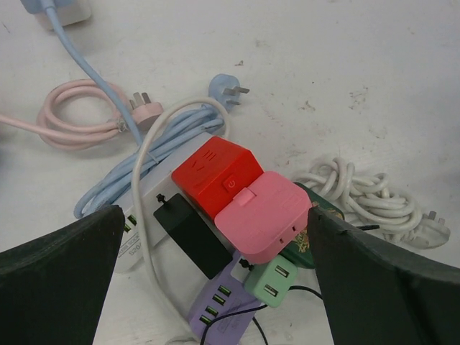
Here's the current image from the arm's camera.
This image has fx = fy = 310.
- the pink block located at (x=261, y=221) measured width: 6.5 cm
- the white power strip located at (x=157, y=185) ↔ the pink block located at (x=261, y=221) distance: 11.0 cm
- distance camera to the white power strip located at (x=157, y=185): 28.6 cm
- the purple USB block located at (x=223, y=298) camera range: 29.1 cm
